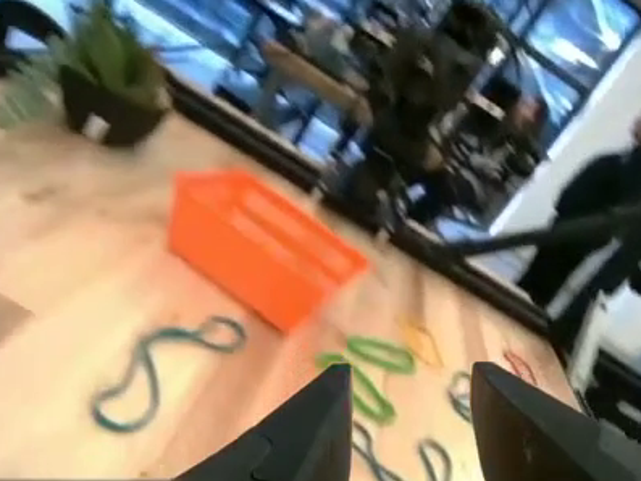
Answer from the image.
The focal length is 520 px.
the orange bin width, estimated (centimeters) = 14.5
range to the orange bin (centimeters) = 39.0
